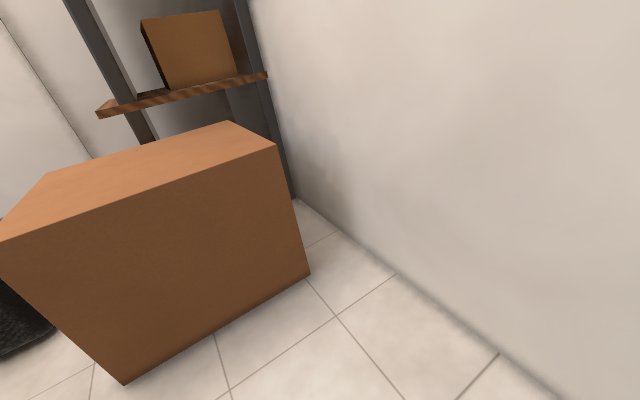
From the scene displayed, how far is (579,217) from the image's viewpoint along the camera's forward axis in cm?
35.4

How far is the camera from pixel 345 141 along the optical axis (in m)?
0.754

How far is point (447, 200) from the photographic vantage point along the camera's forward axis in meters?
0.531

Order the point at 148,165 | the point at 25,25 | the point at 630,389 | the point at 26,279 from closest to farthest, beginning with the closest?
the point at 630,389 → the point at 26,279 → the point at 148,165 → the point at 25,25

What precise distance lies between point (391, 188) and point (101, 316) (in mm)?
712

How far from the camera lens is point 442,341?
620mm

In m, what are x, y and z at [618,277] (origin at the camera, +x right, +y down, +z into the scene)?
(0.389, 0.101, 0.345)

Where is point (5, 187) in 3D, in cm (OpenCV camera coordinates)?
(-142.8, -5.7, 120.3)

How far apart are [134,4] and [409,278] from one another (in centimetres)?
163.3

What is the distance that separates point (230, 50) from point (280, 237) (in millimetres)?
770

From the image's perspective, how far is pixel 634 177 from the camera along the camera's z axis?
0.296 m

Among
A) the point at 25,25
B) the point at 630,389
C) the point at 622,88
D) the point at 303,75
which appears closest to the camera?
the point at 622,88

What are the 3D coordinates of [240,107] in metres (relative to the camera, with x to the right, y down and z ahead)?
(-0.398, -0.463, 1.327)

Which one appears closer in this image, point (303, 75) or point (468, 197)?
point (468, 197)

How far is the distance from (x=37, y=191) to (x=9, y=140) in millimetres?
888

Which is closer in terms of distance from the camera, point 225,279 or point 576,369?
point 576,369

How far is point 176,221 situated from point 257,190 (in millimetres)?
190

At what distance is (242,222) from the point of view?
2.180ft

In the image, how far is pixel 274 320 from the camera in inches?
29.28

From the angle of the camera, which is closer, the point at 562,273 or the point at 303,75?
the point at 562,273

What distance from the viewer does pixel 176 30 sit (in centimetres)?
91.2

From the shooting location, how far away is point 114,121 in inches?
52.03

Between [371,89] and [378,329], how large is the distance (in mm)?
579
